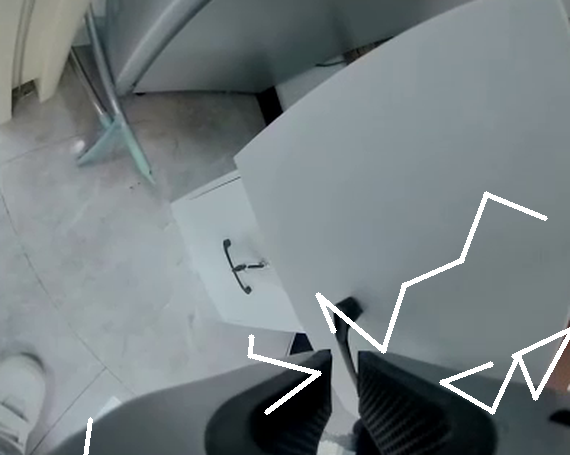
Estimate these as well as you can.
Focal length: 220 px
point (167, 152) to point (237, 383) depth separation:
0.453 metres
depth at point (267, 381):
0.072 metres
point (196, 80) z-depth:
0.536 metres
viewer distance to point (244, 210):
0.372 metres
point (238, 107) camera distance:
0.731 metres
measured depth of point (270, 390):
0.066 metres
